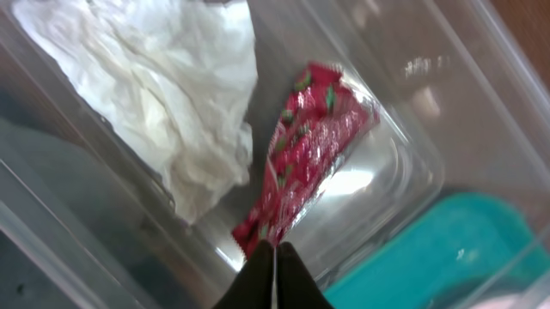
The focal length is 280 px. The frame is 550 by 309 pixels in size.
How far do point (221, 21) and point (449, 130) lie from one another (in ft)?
0.61

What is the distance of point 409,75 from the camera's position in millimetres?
206

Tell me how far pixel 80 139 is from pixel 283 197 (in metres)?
0.15

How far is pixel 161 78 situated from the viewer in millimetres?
160

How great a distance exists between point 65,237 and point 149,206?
0.212 ft

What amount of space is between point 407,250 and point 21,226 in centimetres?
28.5

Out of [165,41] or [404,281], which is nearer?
[165,41]

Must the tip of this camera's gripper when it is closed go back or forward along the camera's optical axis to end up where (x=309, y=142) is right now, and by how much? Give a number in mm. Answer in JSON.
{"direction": "forward", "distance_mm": 76}

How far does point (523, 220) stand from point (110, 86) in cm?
31.8

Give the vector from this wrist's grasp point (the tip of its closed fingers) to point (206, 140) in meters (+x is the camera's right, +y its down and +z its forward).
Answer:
(-0.041, -0.043, 0.074)

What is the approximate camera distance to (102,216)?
0.653 feet

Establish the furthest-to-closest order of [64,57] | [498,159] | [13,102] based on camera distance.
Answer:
[498,159] → [13,102] → [64,57]

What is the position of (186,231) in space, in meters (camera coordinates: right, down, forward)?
(-0.066, 0.056, 0.204)

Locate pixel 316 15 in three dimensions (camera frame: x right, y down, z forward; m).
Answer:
(0.029, -0.098, 0.194)

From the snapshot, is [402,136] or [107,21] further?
[402,136]

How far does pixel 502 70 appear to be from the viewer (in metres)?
0.21

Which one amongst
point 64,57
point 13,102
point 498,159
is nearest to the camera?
point 64,57

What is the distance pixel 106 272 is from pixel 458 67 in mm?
306

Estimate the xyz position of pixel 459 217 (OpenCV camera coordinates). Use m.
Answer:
(0.144, 0.049, 0.218)

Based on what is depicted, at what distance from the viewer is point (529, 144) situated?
222 millimetres

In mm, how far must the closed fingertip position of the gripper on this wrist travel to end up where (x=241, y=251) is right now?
121

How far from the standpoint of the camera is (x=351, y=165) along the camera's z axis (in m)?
0.21

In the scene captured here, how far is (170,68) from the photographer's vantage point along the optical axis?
0.533 ft

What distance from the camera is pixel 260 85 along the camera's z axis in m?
0.20

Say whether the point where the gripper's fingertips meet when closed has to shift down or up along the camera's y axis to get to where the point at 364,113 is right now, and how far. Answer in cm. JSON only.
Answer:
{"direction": "up", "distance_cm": 5.8}

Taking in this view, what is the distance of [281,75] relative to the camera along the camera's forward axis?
0.20 meters

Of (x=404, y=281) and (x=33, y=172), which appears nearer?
(x=33, y=172)
